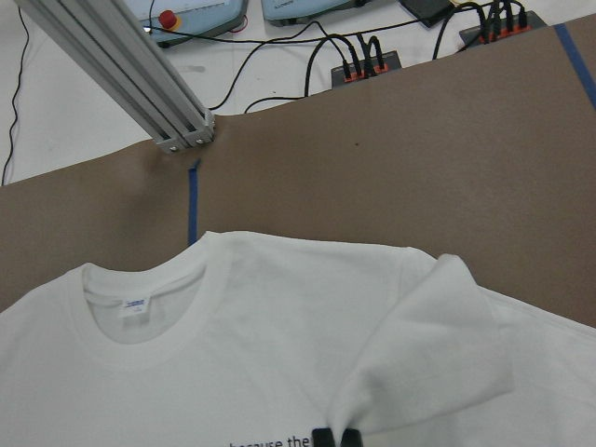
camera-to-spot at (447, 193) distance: 0.39 meters
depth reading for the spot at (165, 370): 0.40 meters
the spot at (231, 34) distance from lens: 0.73 meters
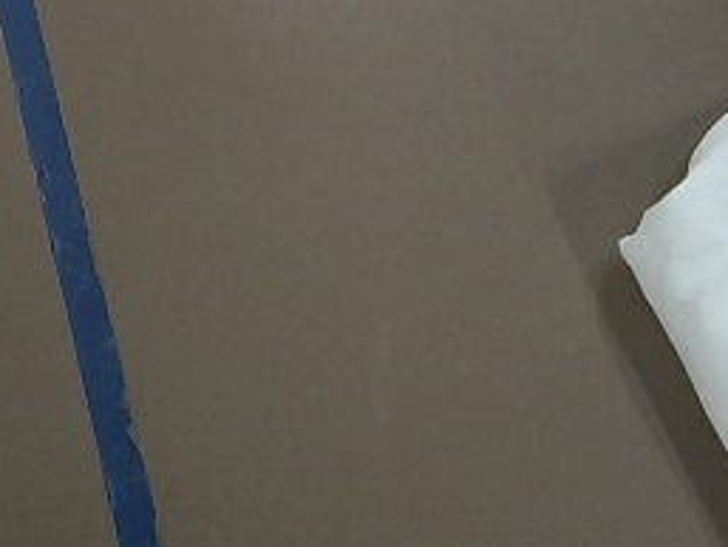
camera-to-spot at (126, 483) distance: 0.32 meters
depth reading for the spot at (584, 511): 0.34 meters
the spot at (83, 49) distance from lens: 0.35 meters
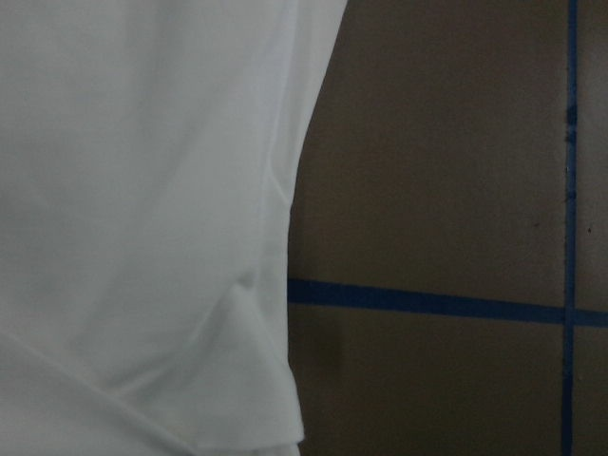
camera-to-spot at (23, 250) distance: 0.13 meters
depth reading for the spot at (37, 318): 0.13 meters
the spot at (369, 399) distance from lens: 0.19 meters
